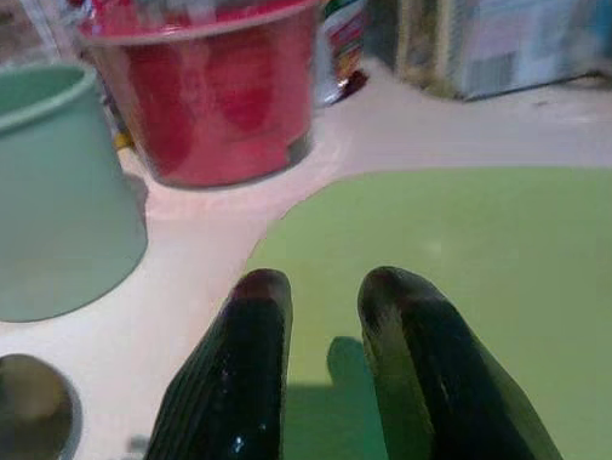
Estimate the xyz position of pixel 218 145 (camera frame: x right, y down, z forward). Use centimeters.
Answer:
(-4.7, -4.5, 26.0)

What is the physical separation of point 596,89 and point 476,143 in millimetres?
107

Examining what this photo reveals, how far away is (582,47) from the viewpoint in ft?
1.05

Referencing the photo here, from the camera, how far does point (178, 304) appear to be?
19.6 centimetres

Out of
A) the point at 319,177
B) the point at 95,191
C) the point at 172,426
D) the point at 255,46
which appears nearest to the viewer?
the point at 172,426

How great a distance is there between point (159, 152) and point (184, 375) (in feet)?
0.73

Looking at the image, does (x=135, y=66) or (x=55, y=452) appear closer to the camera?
(x=55, y=452)

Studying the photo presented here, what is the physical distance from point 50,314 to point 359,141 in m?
0.20

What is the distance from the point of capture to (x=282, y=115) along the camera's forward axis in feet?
0.87

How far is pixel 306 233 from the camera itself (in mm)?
201

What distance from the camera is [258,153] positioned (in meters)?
0.27

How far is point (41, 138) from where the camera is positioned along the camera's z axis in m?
0.17

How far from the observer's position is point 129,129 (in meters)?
0.28

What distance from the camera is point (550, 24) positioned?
30.8 centimetres

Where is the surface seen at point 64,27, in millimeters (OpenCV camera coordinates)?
(-143, -120, 285)

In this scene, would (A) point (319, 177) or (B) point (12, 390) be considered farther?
(A) point (319, 177)

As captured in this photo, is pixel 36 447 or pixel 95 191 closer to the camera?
pixel 36 447

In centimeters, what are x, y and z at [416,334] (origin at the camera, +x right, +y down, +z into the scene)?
(1.6, 1.5, 7.2)

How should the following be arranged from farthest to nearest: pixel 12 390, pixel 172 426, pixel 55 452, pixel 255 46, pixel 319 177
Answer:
pixel 319 177 → pixel 255 46 → pixel 12 390 → pixel 55 452 → pixel 172 426

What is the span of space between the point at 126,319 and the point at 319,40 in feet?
0.75

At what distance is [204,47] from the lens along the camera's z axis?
22.6 centimetres

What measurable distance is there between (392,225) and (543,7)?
195mm

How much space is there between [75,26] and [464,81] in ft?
0.81
